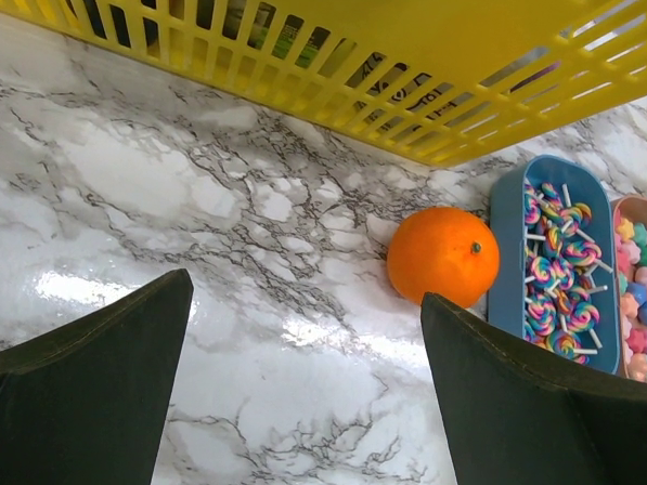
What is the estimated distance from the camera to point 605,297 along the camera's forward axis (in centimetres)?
35.6

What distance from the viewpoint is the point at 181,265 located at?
27.5cm

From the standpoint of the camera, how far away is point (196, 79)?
29.7 centimetres

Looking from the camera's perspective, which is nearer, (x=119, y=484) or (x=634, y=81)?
(x=119, y=484)

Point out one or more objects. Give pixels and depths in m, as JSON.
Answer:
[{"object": "dimpled orange", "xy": [443, 254], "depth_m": 0.271}, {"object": "yellow lattice basket", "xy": [403, 50], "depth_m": 0.222}]

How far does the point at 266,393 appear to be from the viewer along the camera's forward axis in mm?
277

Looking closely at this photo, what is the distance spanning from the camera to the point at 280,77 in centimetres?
27.0

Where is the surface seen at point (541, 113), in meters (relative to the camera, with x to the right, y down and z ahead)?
(0.129, -0.077, 0.252)

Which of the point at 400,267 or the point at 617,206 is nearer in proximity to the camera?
the point at 400,267

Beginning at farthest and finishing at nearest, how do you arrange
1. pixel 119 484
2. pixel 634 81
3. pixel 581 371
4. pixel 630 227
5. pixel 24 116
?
1. pixel 630 227
2. pixel 24 116
3. pixel 634 81
4. pixel 119 484
5. pixel 581 371

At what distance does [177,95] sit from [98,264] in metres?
0.13

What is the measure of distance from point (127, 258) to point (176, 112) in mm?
108

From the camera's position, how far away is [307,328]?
297 millimetres

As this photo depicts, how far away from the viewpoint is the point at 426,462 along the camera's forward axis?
30.7 centimetres

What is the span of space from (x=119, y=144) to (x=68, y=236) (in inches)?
2.68

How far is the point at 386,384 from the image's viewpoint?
12.15 inches

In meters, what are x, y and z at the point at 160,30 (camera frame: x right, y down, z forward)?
(-0.094, -0.123, 0.245)

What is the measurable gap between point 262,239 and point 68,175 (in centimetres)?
12.9
